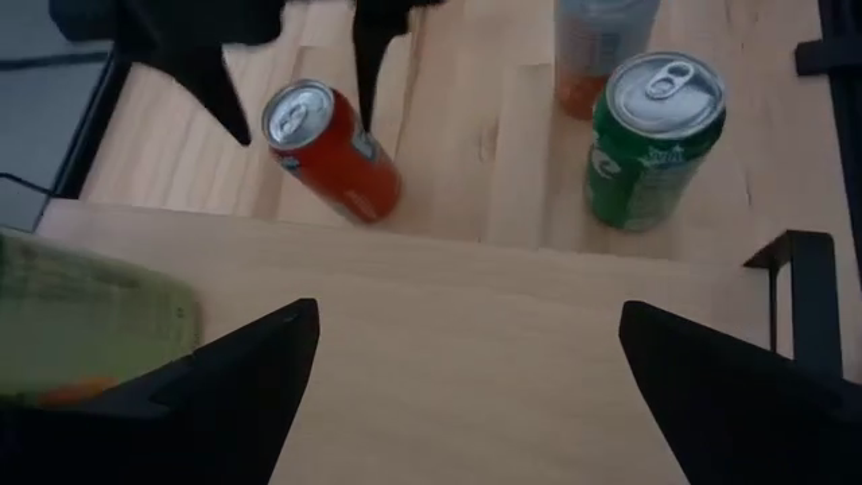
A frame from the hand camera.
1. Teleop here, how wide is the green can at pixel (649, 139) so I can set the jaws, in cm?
6.1 centimetres
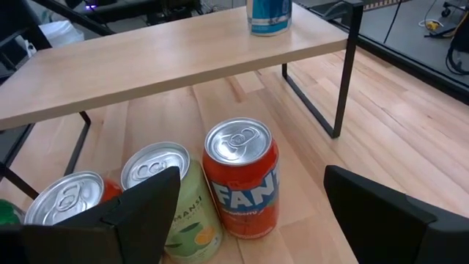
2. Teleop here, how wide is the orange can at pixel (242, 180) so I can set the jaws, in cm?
5.9 centimetres
